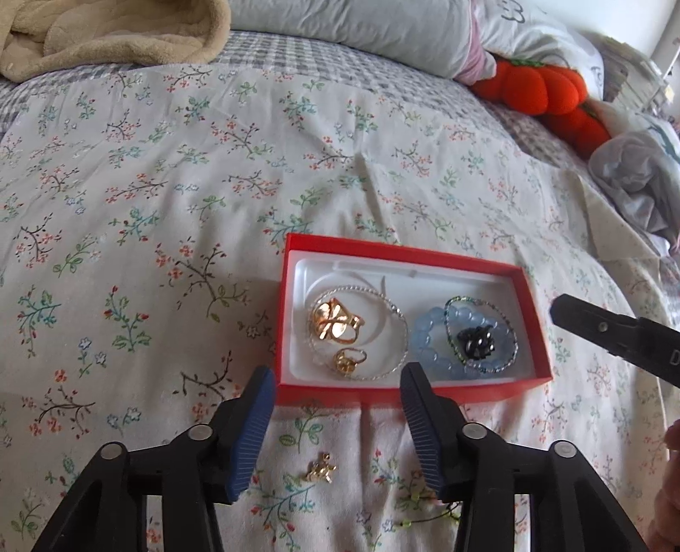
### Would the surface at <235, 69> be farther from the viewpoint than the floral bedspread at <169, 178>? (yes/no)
yes

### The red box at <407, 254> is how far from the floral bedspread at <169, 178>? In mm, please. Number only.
231

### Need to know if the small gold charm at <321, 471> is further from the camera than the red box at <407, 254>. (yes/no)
no

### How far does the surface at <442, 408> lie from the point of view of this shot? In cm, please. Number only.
8.4

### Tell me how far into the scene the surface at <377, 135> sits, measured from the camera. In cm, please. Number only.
36.9

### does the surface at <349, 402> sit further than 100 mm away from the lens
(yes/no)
yes

